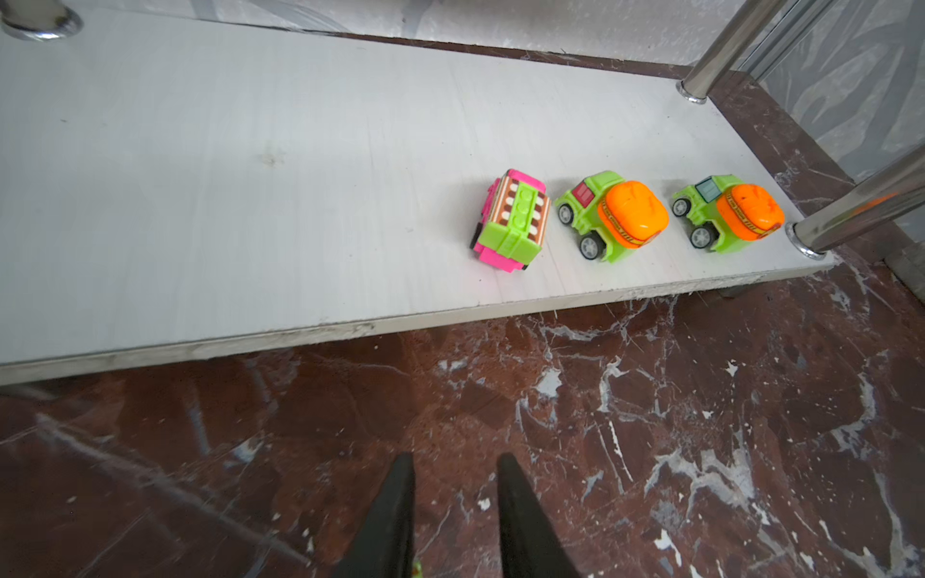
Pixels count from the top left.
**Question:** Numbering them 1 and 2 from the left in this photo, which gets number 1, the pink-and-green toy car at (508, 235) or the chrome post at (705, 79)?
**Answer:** The pink-and-green toy car

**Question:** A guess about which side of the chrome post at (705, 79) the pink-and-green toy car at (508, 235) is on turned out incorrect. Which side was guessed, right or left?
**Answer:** Right

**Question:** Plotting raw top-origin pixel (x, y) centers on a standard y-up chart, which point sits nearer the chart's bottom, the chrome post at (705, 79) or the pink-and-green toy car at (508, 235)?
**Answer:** The chrome post

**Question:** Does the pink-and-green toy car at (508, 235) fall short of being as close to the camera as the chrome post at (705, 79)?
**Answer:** No

